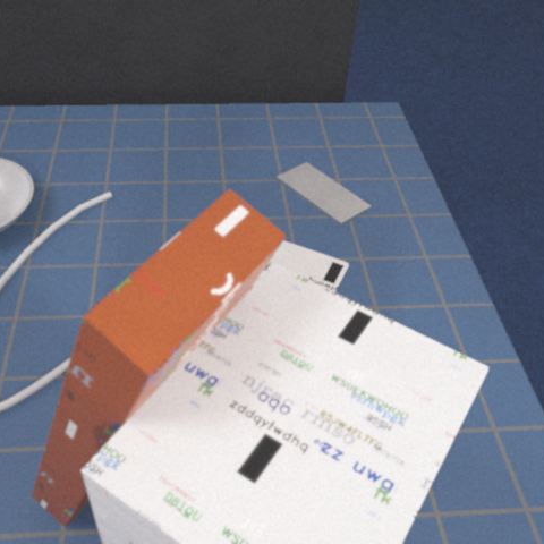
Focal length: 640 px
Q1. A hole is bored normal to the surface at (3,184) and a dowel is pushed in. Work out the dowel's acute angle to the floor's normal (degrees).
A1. 39°

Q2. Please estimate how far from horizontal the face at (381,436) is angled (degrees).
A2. 0°

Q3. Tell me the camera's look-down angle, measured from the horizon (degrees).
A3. 45°

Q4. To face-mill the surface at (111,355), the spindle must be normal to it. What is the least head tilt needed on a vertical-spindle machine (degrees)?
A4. 90°

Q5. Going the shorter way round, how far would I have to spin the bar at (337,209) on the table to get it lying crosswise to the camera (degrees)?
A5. 49°

